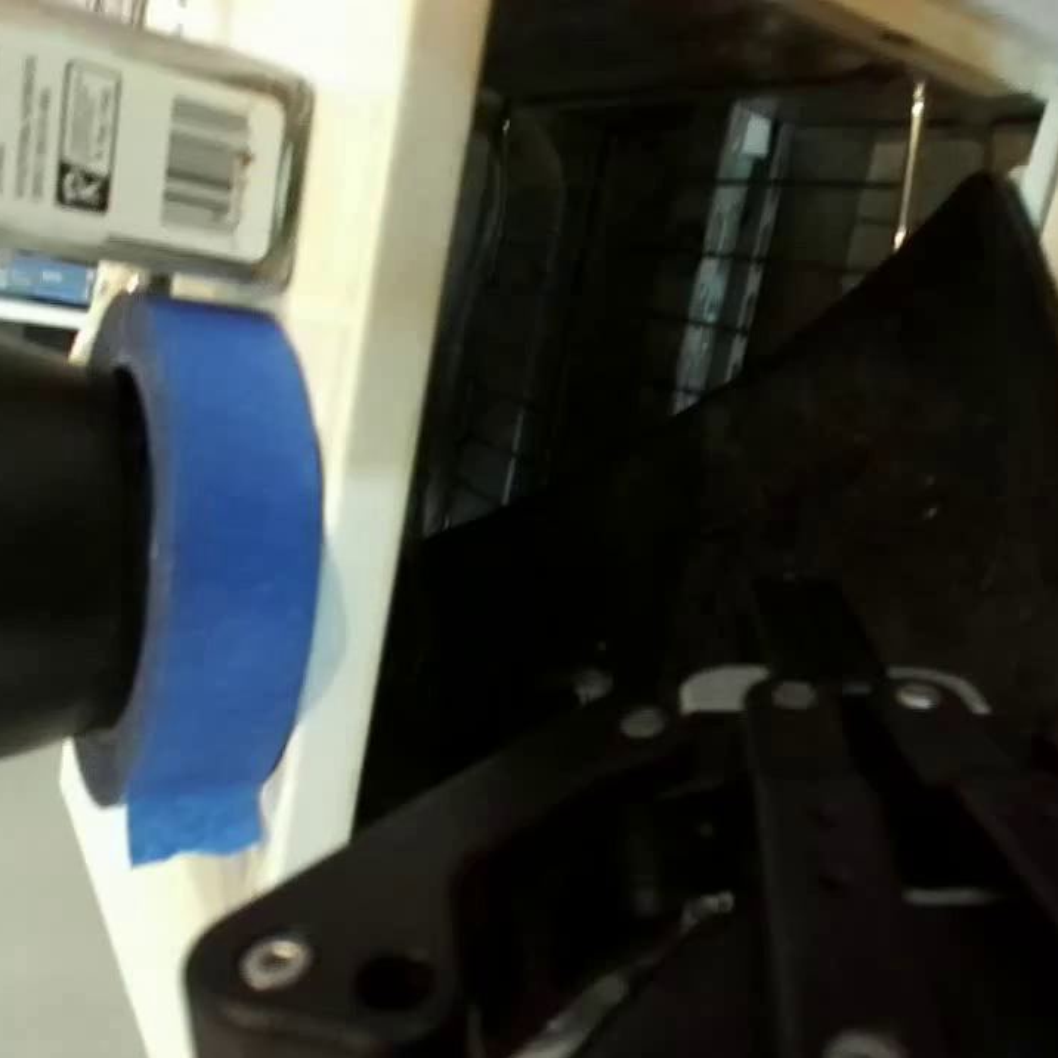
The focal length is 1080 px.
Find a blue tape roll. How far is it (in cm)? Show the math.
Pixel: (185, 758)
Edge pixels: (191, 851), (212, 306)
Span in the image = sqrt((212 - 191)^2 + (851 - 306)^2) = 545 px
Actual span: about 10.3 cm
Depth = focal length * actual span / span in the image = 1080 * 10.3 / 545 = 20.4 cm
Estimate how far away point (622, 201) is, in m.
0.38
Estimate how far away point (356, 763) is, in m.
0.21
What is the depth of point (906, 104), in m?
0.28
